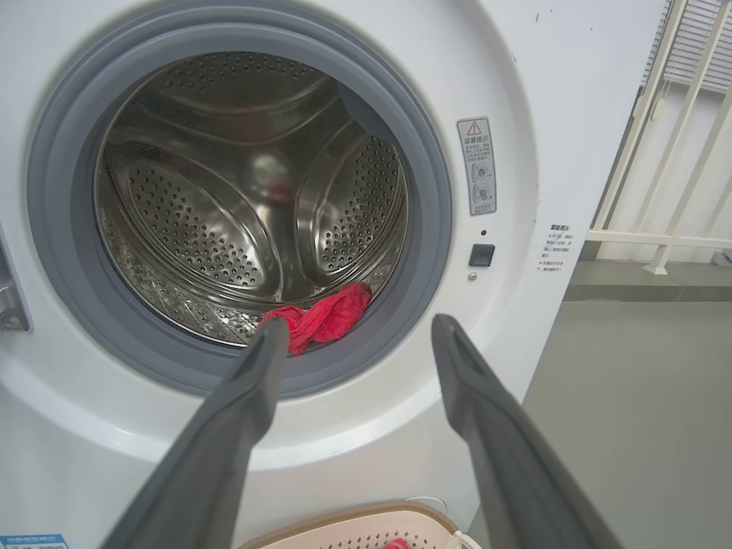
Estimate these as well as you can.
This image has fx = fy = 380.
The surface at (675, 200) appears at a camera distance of 1.396 m.
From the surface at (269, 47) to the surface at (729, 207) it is 1.896 m.
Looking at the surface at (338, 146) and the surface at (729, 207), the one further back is the surface at (729, 207).
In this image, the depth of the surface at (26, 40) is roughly 0.202 m.
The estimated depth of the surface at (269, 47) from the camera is 0.231 m.
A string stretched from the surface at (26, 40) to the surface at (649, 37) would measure 0.420 m.
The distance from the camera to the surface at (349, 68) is 0.246 m.
